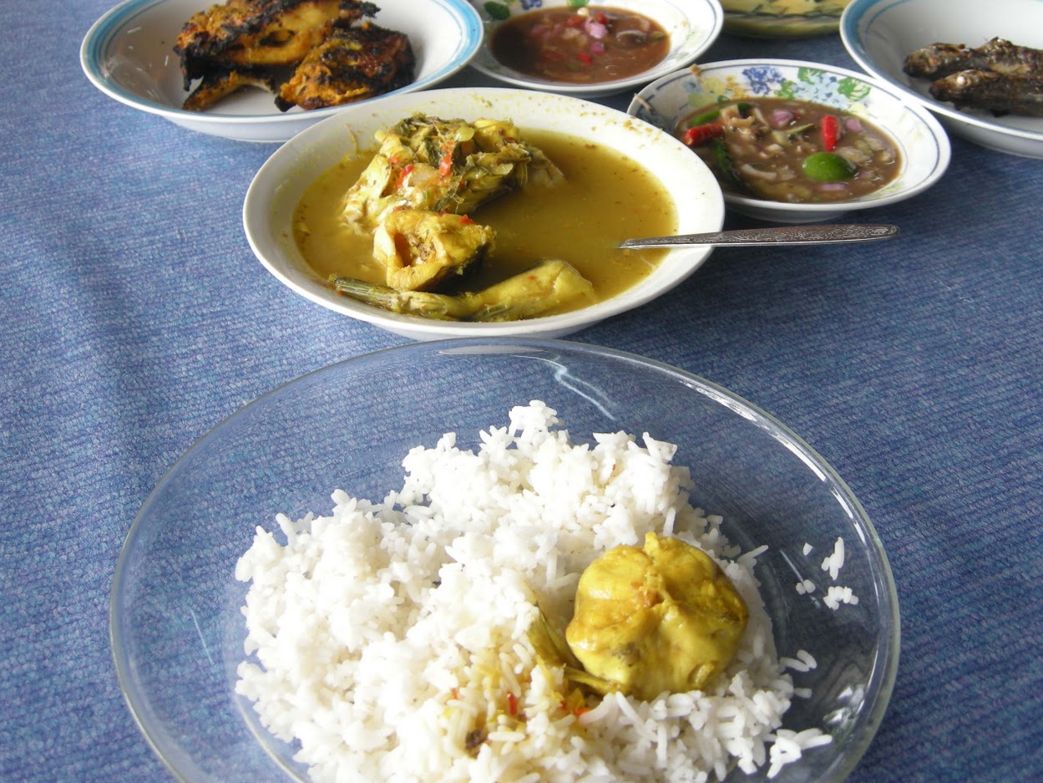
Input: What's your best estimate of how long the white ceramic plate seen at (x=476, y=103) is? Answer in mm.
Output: A ruler laid along the white ceramic plate seen at (x=476, y=103) would read about 214 millimetres.
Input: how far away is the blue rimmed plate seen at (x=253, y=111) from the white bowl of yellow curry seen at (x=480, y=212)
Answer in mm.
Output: Measured in 3D, the distance from the white bowl of yellow curry seen at (x=480, y=212) to the blue rimmed plate seen at (x=253, y=111) is 163 millimetres.
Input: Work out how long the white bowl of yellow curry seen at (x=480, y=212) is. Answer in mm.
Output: The length of the white bowl of yellow curry seen at (x=480, y=212) is about 209 millimetres.
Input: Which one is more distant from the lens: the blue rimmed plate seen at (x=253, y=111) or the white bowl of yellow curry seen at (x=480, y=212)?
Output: Between the blue rimmed plate seen at (x=253, y=111) and the white bowl of yellow curry seen at (x=480, y=212), the object deeper in the scene is the blue rimmed plate.
